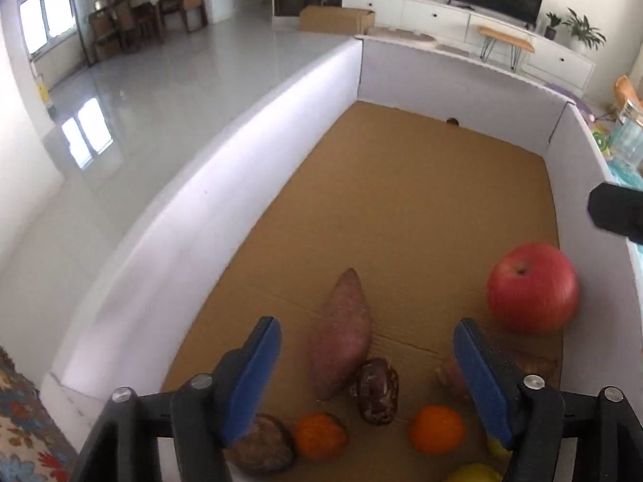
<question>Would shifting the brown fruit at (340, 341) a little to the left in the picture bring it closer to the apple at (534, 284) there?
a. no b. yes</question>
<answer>a</answer>
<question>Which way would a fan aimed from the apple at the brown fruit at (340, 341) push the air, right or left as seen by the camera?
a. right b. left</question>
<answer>b</answer>
